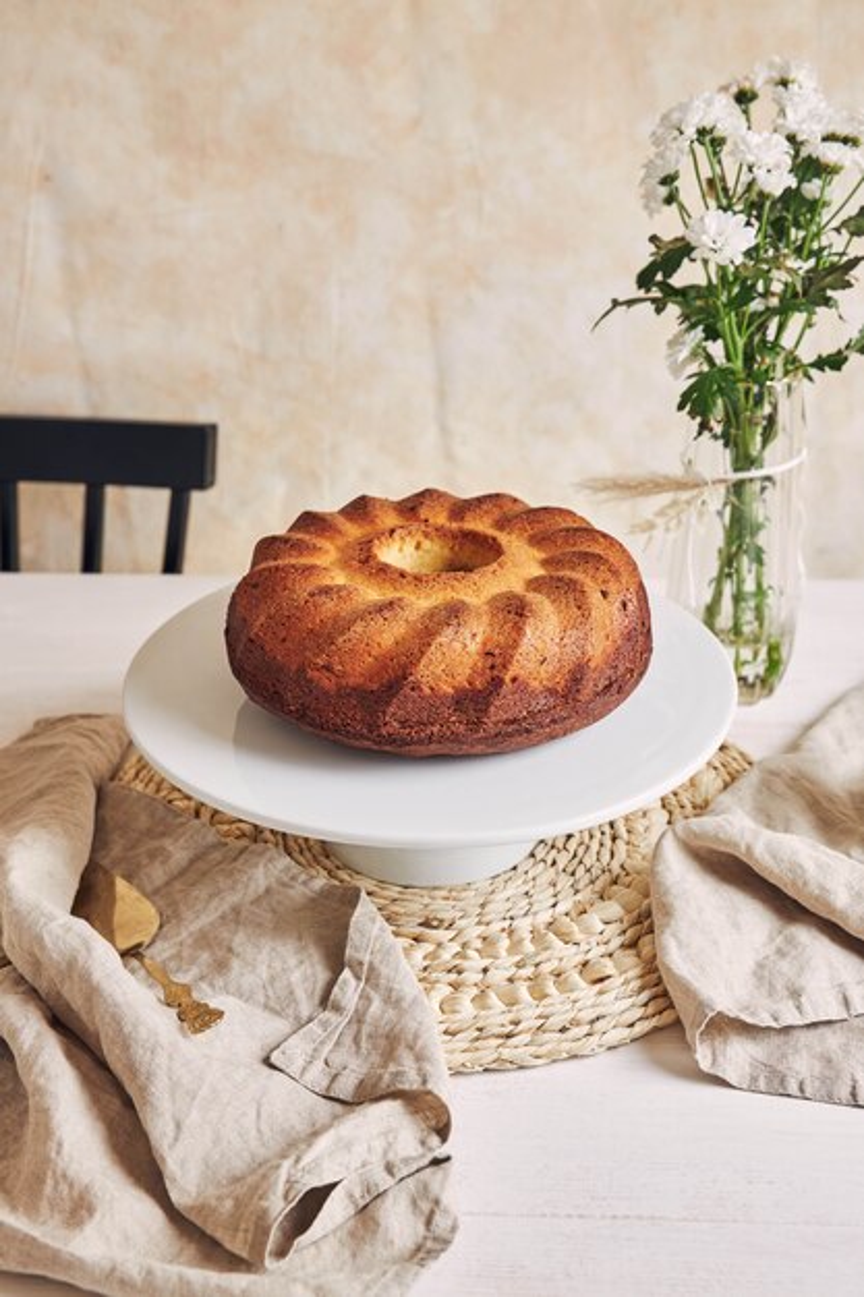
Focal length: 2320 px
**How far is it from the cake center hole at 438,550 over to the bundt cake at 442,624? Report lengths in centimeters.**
Around 13.1 centimeters.

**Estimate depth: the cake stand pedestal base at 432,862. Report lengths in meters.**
Around 1.234 meters.

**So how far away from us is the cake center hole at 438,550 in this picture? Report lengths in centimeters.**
Around 131.0 centimeters.

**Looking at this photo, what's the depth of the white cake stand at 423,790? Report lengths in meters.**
Around 1.179 meters.

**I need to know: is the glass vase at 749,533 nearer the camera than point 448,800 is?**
Nope.

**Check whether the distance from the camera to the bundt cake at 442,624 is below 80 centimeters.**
Nope.

